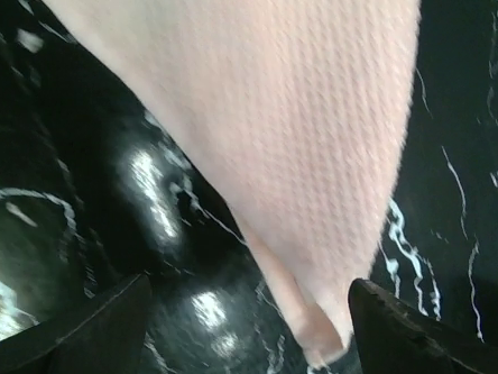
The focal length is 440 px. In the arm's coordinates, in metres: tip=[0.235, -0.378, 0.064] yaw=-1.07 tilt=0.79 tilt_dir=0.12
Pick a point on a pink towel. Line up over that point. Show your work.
Pink towel: at (274, 67)
Where the gripper would land: (209, 262)
Error right in the picture ≈ 0.026 m
Error up in the picture ≈ 0.084 m
Picture right, in the arm's axes = (cos(yaw), sin(yaw)) = (cos(-1.07), sin(-1.07)) = (0.480, -0.877)
Picture up, in the arm's axes = (-sin(yaw), cos(yaw)) = (0.877, 0.480)
Move = error right * picture right + error up * picture up = 0.026 * (0.480, -0.877) + 0.084 * (0.877, 0.480) = (0.086, 0.018) m
Goal = tip + move = (0.235, -0.378) + (0.086, 0.018) = (0.321, -0.360) m
Distance to move = sqrt(0.086^2 + 0.018^2) = 0.088 m
Lined up before the move (within 0.02 m)? 0.088 >= 0.02, so no
